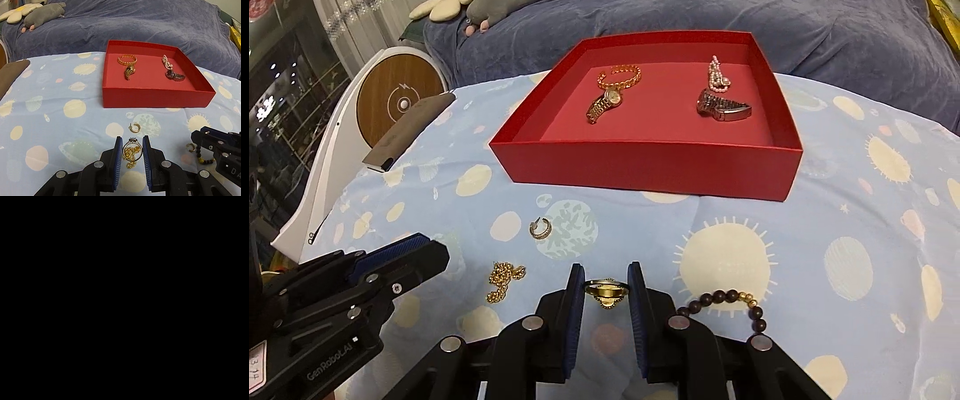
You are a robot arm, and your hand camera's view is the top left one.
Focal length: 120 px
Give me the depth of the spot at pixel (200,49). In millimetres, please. 742
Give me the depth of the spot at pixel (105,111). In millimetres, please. 228
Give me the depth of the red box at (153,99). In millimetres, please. 225
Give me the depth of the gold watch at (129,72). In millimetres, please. 314
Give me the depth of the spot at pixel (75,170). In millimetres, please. 148
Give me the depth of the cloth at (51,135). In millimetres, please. 183
